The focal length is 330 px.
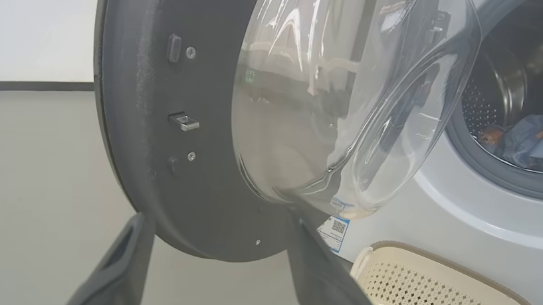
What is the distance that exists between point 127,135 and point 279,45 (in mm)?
123

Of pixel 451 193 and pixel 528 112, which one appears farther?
pixel 528 112

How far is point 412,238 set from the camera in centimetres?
60.8

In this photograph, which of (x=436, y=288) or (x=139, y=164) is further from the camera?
(x=436, y=288)

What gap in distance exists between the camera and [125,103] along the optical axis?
18.8cm

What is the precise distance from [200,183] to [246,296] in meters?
0.430

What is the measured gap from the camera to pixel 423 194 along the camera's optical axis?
0.571 meters

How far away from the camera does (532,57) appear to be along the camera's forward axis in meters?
0.712

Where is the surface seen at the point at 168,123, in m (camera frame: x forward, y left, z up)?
(0.203, 0.066, 0.019)

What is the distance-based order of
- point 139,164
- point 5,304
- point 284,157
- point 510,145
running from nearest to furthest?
point 139,164 < point 284,157 < point 5,304 < point 510,145

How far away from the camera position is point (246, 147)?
0.265 meters

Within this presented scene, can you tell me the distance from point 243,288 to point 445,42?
52.0 centimetres

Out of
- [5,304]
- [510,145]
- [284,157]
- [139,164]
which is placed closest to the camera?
[139,164]

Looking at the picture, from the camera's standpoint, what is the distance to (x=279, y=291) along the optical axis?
0.620m

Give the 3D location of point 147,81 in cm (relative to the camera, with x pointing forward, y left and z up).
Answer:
(18.3, 7.3, 4.2)

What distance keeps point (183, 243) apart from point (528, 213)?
20.65 inches

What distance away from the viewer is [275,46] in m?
0.233

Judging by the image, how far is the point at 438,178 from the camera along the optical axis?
56.3 cm

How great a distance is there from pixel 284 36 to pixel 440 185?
0.449m

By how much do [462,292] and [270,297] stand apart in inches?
13.06

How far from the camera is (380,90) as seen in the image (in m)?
0.265

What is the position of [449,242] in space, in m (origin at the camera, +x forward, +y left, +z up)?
(0.577, -0.301, -0.153)

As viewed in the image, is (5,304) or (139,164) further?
(5,304)
